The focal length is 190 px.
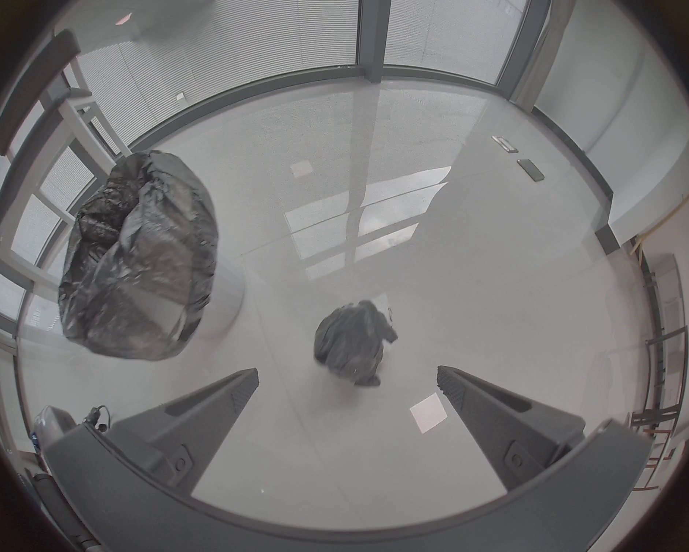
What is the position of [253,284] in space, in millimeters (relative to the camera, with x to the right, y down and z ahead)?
(-174, 16, 342)

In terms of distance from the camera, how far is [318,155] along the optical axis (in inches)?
18.88

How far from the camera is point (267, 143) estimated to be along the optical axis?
508 millimetres

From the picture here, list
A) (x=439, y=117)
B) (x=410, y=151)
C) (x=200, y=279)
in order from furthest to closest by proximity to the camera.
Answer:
(x=439, y=117) > (x=410, y=151) > (x=200, y=279)

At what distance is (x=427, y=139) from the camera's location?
53.3 centimetres

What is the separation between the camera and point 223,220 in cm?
39.7

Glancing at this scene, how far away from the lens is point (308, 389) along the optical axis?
27.8 centimetres

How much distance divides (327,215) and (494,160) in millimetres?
681

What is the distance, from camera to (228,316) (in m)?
0.294

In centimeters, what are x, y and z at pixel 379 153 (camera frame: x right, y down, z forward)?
(10.1, -35.2, 48.7)

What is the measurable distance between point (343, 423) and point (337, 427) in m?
0.012

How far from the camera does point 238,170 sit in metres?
0.461

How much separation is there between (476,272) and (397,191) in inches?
10.39

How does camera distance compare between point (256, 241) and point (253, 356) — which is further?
point (256, 241)

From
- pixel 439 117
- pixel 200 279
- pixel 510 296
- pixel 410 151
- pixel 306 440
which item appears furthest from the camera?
pixel 439 117

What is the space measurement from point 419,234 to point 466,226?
13.7cm

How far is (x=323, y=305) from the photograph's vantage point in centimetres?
33.1

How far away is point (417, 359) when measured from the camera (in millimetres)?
297

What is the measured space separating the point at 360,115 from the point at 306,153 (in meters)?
0.318

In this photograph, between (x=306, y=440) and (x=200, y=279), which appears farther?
(x=306, y=440)

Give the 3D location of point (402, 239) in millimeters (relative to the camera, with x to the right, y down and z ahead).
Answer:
(121, -77, 382)

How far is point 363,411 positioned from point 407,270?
10.39 inches

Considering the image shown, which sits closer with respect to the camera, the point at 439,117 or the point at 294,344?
the point at 294,344
